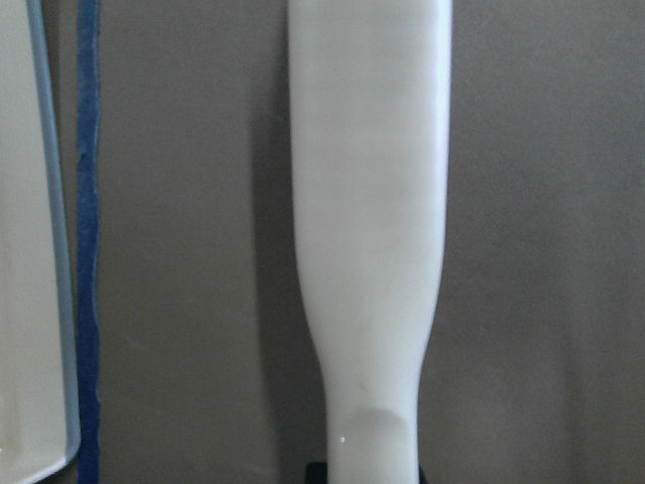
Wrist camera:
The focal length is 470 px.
### How far is the point at (221,442) to the point at (237,155)? (Unit: centimeters) No need to be exact. Format: JSON
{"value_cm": 12}

### i need the depth for the point at (23,130)
(Unit: centimeters) No need to be exact. Format: JSON
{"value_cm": 20}

### How far into the scene is the point at (73,72), counting from the camera? (Unit: centimeters) No need to be exact. Format: JSON
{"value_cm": 20}

### Report the depth value at the point at (237,155). (Unit: centimeters) No need to be exact. Format: JSON
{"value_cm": 19}

### How far from the point at (23,130) is the point at (40,92)? (Unit: centimeters) No need to be exact. Format: JSON
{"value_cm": 2}

